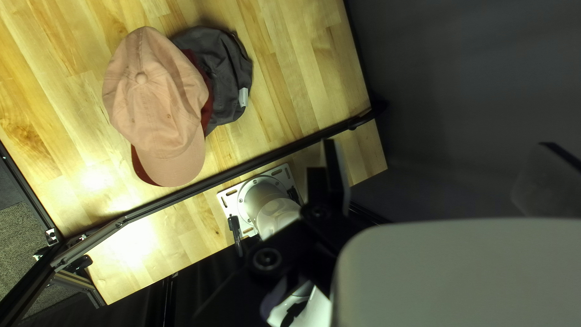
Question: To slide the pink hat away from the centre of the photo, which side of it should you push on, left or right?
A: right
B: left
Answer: A

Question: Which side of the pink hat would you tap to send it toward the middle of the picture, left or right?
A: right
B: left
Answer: B

